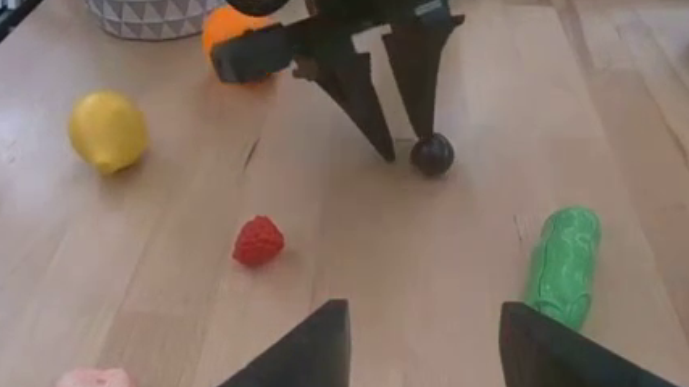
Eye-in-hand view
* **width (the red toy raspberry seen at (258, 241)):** 0.026 metres
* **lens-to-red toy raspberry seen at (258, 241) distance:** 0.273 metres
